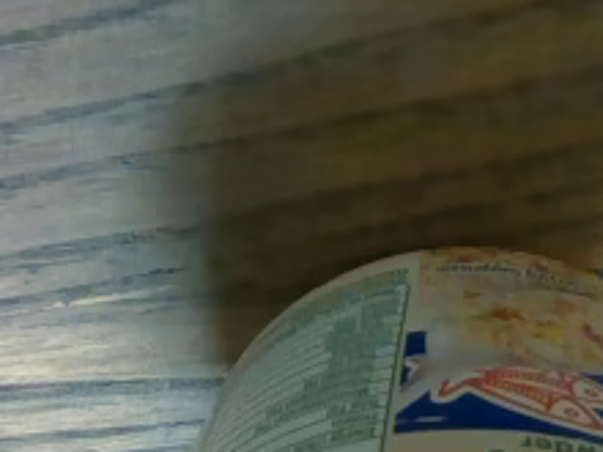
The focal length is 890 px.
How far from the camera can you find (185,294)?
0.383 ft

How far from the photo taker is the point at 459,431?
7.0 centimetres

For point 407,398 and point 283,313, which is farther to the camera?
point 283,313

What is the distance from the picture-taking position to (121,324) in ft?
0.394

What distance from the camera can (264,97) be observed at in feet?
0.347

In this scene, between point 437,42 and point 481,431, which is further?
point 437,42

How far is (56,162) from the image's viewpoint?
114mm

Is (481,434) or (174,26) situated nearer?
(481,434)

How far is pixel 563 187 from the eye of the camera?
10.3 cm

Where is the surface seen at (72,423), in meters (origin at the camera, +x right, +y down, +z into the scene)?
(-0.030, 0.027, 0.127)

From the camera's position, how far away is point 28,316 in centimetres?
12.2

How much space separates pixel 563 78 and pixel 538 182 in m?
0.013

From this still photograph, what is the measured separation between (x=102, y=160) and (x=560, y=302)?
0.184 feet

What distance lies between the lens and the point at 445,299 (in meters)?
0.092

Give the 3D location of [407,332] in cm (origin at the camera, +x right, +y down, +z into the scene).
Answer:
(1.0, 1.0, 8.6)

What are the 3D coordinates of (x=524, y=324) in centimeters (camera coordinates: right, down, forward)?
(2.2, 1.0, 8.6)

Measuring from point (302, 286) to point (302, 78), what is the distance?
2.6 centimetres

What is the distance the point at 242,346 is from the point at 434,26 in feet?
0.156

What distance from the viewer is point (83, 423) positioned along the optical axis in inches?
5.00

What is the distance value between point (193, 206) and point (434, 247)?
0.029 metres
